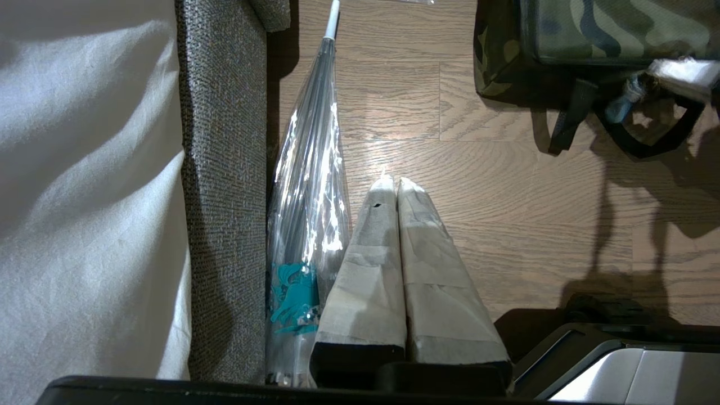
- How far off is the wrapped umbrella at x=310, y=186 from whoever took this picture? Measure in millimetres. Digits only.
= 543
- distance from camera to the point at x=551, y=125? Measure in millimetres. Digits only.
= 588
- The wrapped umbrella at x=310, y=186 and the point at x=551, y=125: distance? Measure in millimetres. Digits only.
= 401
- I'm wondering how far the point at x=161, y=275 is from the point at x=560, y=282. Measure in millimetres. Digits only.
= 577
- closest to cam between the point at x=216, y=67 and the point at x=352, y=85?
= point at x=216, y=67
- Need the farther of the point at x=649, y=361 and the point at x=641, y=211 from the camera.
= point at x=641, y=211
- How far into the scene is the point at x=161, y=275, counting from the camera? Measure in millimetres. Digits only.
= 226
